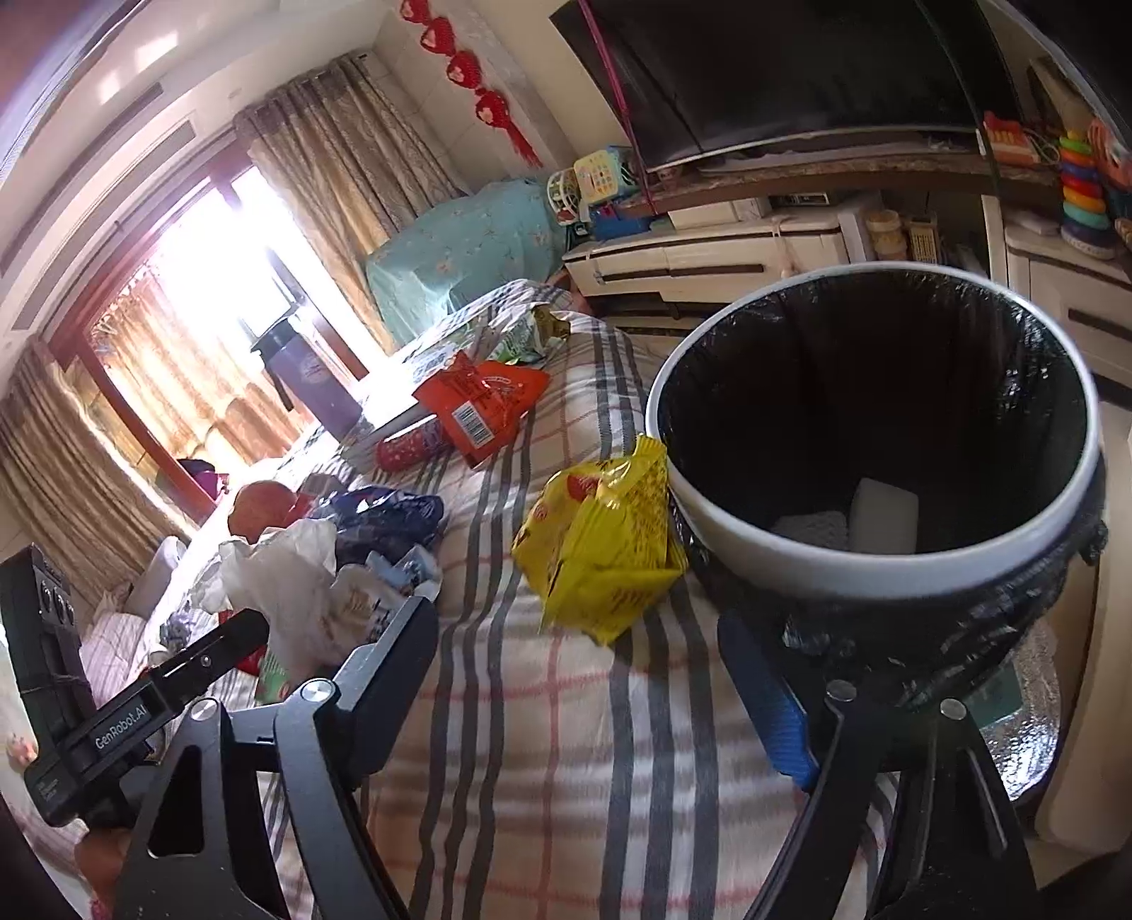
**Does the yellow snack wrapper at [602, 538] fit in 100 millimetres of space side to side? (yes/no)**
Yes.

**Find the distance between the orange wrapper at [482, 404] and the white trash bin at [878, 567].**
Somewhere around 23.8 centimetres.

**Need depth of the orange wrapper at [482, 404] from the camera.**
Maybe 27.0 centimetres.

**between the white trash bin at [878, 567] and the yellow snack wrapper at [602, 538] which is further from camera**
The yellow snack wrapper sits farther back.

